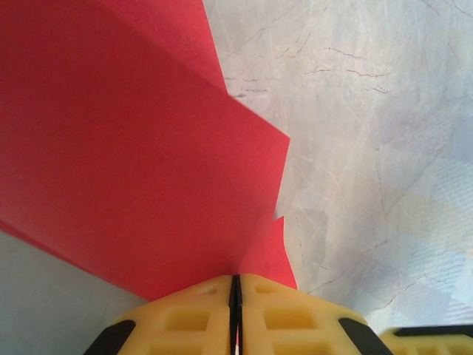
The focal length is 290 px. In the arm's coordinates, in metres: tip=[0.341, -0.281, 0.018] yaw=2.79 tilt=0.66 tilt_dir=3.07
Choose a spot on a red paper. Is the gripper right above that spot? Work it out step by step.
Red paper: at (133, 148)
Going straight down, the gripper lands at: (234, 288)
Gap right in the picture ≈ -0.027 m
Gap up in the picture ≈ 0.049 m
Picture right, in the arm's axes = (cos(yaw), sin(yaw)) = (cos(2.79), sin(2.79)) = (-0.939, 0.344)
Picture up, in the arm's axes = (-sin(yaw), cos(yaw)) = (-0.344, -0.939)
Move = gap right × picture right + gap up × picture up = -0.027 × (-0.939, 0.344) + 0.049 × (-0.344, -0.939) = (0.008, -0.055) m
New position = tip + move = (0.341, -0.281) + (0.008, -0.055) = (0.349, -0.336) m
Distance to move = √(0.008² + (-0.055)²) = 0.056 m
Lined up (within 0.02 m)? 0.056 ≥ 0.02, so no
